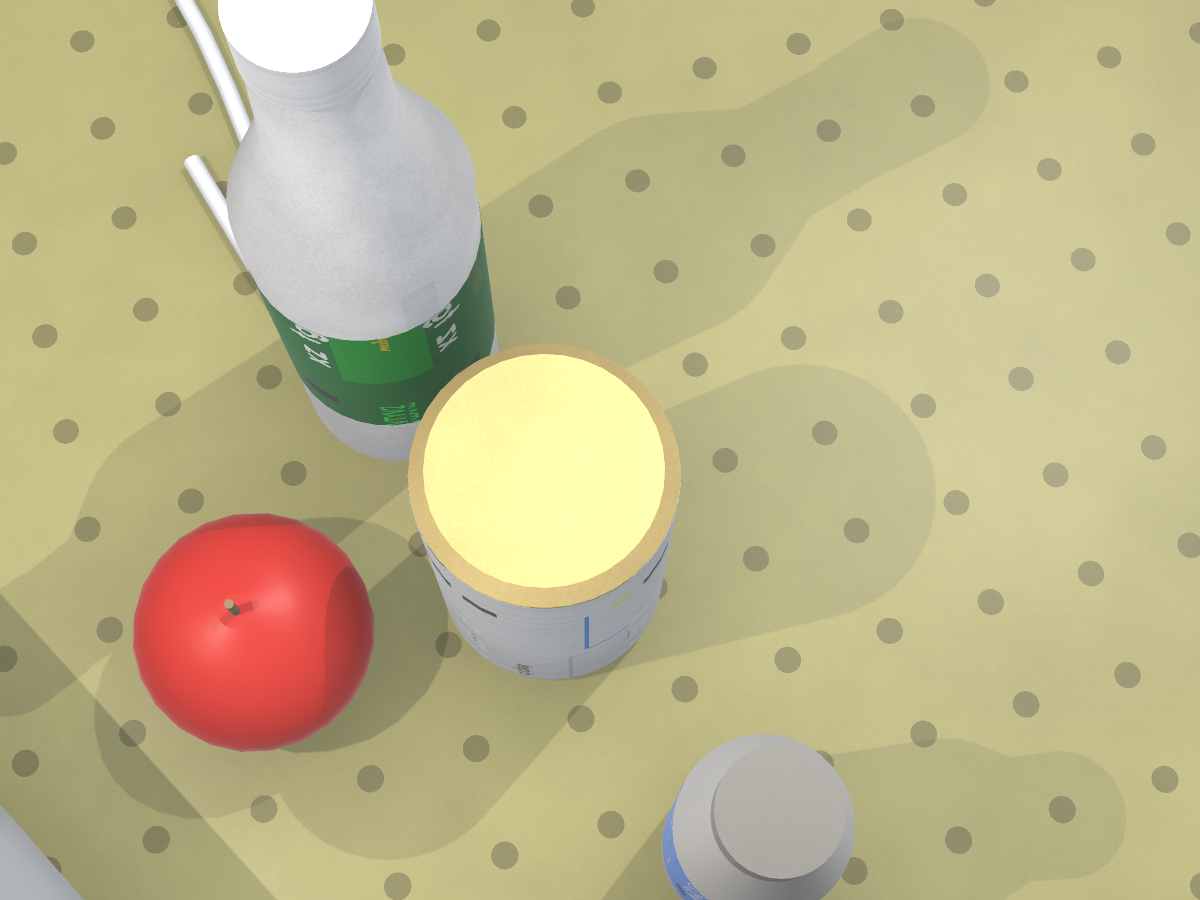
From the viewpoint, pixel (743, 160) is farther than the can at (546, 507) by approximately sixteen centimetres.
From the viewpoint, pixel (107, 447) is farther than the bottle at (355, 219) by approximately sixteen centimetres.
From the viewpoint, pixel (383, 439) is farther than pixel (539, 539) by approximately eleven centimetres.
